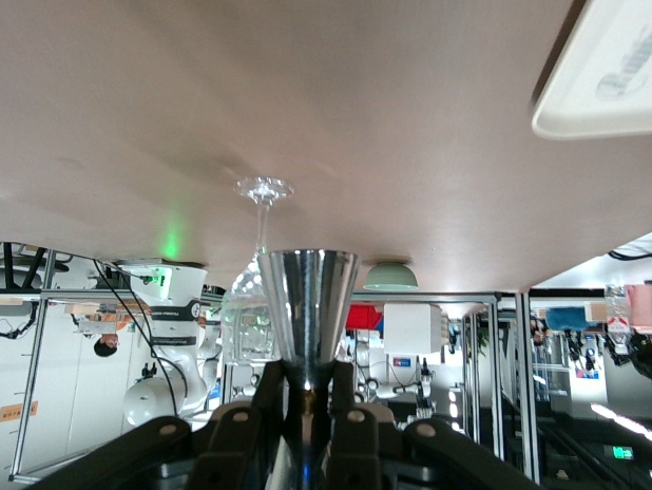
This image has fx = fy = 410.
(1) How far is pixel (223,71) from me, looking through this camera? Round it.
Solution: 26 centimeters.
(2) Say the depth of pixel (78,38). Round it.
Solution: 23 centimeters.
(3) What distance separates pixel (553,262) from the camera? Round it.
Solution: 92 centimeters.
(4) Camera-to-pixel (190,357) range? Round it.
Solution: 106 centimeters.
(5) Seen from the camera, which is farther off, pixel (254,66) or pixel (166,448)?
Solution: Pixel (254,66).
